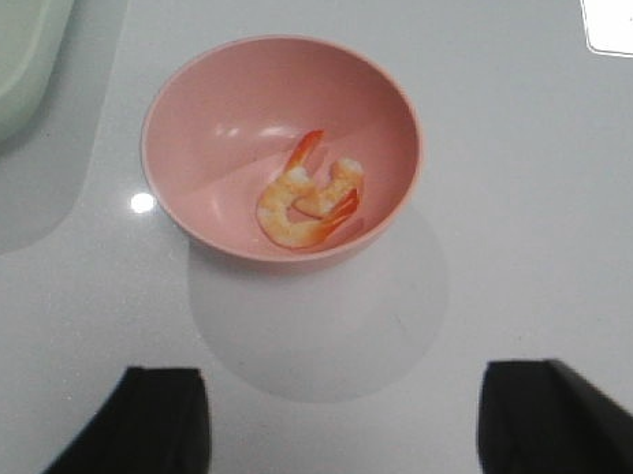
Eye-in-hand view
pixel (406,157) depth (from camera) (m) = 0.332
viewer distance to pixel (220,347) (m) = 0.331
sensor-to-pixel (148,377) distance (m) = 0.114
3D dist pixel (397,32) to pixel (406,157) (m) = 0.145
estimated depth of pixel (84,53) (m) = 0.419
pixel (294,194) depth from viewpoint (m) = 0.355
range to pixel (397,32) (m) = 0.441
pixel (352,458) depth value (m) = 0.307
